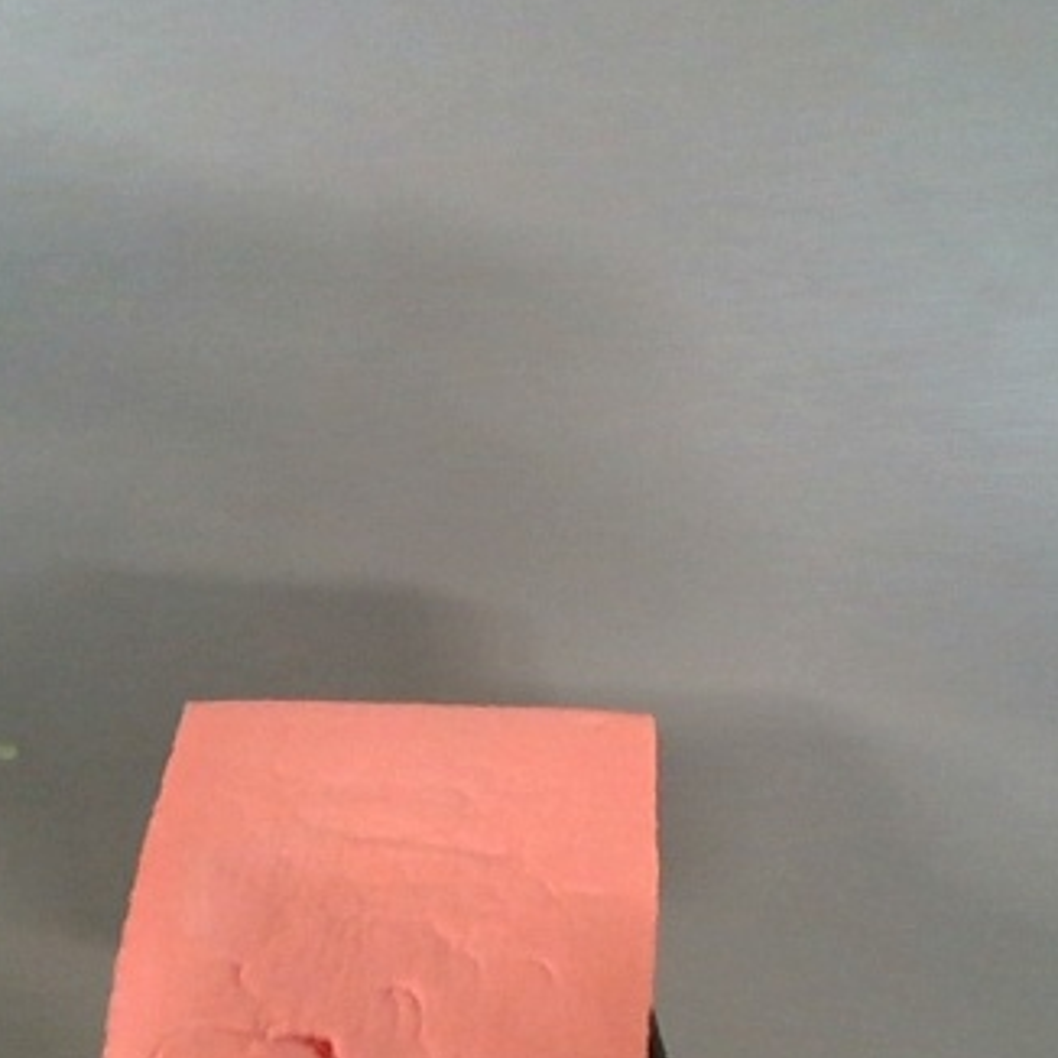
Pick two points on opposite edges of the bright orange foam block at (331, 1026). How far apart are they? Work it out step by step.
Real size ≈ 5.6 cm
Edges: (108, 1016), (643, 1042)
Size in pixels = √((643 − 108)² + (1042 − 1016)²) = 536 px
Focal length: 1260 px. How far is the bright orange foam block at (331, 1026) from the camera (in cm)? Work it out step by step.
Distance from the camera = focal length × real size ÷ size in pixels = 1260 × 5.6 ÷ 536 = 13.2 cm
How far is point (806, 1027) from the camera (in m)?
0.252
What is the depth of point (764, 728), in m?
0.239
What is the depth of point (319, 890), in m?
0.143
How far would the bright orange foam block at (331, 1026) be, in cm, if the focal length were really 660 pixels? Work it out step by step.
Distance from the camera = focal length × real size ÷ size in pixels = 660 × 5.6 ÷ 536 = 6.9 cm
